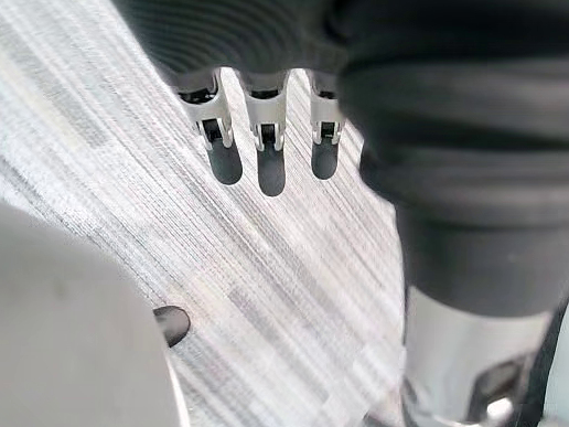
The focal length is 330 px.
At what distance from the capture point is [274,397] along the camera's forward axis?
1.997 ft

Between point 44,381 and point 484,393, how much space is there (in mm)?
170

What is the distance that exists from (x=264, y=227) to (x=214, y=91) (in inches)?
20.59

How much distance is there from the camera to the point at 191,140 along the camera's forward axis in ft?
1.956

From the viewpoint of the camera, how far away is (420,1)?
44 mm

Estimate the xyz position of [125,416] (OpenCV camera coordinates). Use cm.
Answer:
(-7.8, 9.9, 15.8)

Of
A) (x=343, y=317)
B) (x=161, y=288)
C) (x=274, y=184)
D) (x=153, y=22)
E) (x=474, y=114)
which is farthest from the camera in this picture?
(x=343, y=317)

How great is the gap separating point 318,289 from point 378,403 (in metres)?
0.306

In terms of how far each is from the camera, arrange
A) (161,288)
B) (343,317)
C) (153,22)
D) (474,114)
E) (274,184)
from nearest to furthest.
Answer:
(474,114), (153,22), (274,184), (161,288), (343,317)

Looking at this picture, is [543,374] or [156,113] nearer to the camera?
[156,113]

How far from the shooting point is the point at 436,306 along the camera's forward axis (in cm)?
6.6

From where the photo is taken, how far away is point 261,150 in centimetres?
16.4

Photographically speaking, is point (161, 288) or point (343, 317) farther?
point (343, 317)

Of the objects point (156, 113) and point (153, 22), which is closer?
point (153, 22)

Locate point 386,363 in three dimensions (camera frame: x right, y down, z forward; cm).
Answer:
(23.5, 34.5, 74.9)

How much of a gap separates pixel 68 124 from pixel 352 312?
620 millimetres

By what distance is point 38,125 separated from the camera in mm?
494

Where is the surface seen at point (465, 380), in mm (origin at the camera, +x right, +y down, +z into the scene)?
(39, 36, 70)

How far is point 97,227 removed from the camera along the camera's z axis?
0.511 metres

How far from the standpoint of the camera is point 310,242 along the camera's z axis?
68.7 cm

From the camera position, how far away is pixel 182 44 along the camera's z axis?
0.254 feet

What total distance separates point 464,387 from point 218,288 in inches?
21.55
